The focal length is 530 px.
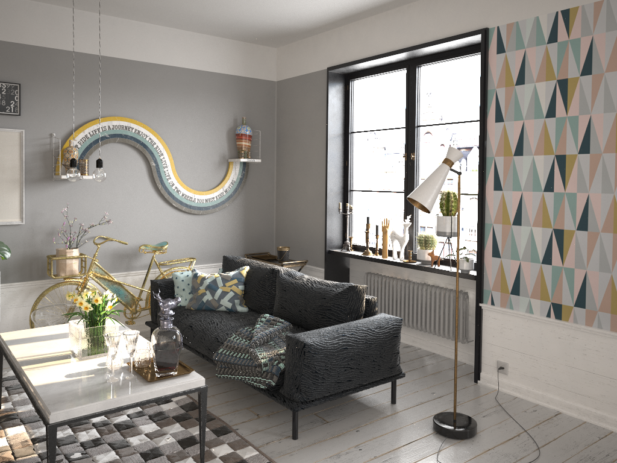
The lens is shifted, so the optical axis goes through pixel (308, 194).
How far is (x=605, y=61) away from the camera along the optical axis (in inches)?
129

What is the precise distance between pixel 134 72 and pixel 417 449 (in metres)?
4.06

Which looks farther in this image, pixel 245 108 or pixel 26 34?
pixel 245 108

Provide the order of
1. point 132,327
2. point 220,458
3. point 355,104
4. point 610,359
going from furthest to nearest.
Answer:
point 355,104 → point 132,327 → point 610,359 → point 220,458

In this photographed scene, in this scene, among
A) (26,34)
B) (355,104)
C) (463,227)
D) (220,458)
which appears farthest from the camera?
(463,227)

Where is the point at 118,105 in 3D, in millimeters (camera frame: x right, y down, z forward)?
(-1792, -847, 5025)

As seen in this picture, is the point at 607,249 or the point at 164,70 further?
the point at 164,70

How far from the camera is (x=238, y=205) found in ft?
19.2

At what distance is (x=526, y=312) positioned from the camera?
3695 mm

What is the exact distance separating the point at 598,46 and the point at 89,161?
4160 millimetres

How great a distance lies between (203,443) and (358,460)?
2.73 ft

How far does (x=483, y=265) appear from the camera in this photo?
13.0 feet

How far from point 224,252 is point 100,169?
113 inches

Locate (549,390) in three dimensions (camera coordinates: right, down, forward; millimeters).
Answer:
(1612, 1304, 3561)

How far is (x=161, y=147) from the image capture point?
17.2ft

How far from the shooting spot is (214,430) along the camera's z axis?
10.3ft

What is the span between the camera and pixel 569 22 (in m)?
3.44

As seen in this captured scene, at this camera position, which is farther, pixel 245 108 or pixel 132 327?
pixel 245 108

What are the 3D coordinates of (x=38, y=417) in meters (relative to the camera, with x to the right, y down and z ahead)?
(-1.66, 1.37, 3.28)

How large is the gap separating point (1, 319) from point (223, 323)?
6.55ft

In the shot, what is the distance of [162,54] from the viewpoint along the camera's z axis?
17.3ft

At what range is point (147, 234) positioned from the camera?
5233 millimetres

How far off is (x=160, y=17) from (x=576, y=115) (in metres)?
3.65
